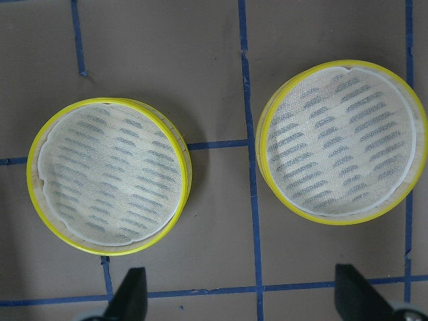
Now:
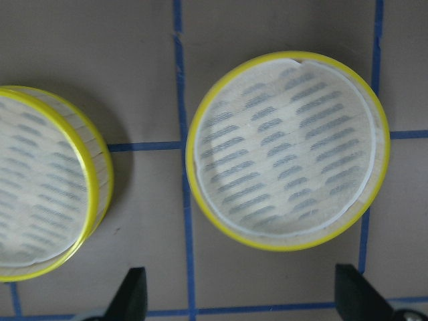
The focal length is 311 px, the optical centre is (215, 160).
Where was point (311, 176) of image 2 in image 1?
[361, 163]
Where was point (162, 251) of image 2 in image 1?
[233, 235]
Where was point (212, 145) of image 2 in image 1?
[277, 140]
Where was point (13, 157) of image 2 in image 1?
[115, 155]
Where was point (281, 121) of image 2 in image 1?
[334, 118]
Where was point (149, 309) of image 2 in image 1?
[221, 286]
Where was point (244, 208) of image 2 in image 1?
[305, 193]
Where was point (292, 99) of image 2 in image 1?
[342, 100]
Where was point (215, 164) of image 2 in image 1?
[279, 155]
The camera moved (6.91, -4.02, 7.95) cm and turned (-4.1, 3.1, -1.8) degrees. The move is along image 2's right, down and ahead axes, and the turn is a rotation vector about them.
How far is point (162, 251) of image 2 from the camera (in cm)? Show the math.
Same point in image 1: (233, 235)
Lens distortion: small
Corrected for the turn = (233, 235) rotated by (4.1, -3.1, 1.8) degrees = (214, 212)
Parallax in x = 214 - 162 = 52 px
Pixels from centre = 214 - 215 = -1 px
Depth = (focal length * move right - pixels from centre * move ahead) / parallax = (311 * 6.91 - (-1) * 7.95) / 52 = (2149.01 - (-7.95)) / 52 = 2156.96 / 52 = 41.5 cm
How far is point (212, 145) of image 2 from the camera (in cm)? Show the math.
Same point in image 1: (277, 140)
Lens distortion: small
Corrected for the turn = (277, 140) rotated by (4.1, -3.1, 1.8) degrees = (261, 119)
Parallax in x = 261 - 212 = 49 px
Pixels from centre = 261 - 215 = 46 px
Depth = (focal length * move right - pixels from centre * move ahead) / parallax = (311 * 6.91 - 46 * 7.95) / 49 = (2149.01 - 365.7) / 49 = 1783.31 / 49 = 36.4 cm
